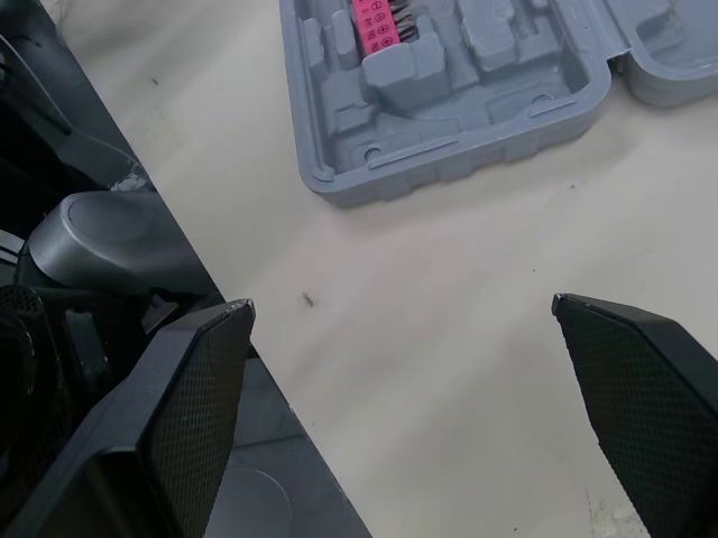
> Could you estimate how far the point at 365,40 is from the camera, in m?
approx. 0.200 metres
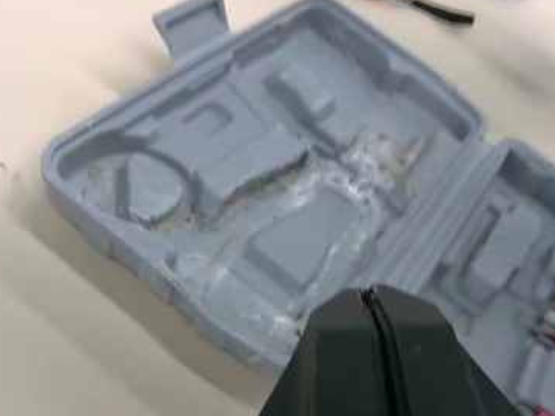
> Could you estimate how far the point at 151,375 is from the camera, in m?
approx. 0.200 metres
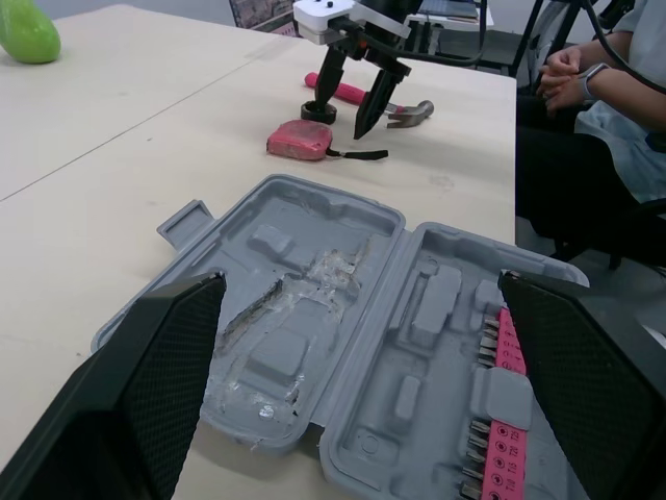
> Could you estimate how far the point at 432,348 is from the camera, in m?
approx. 0.233 metres
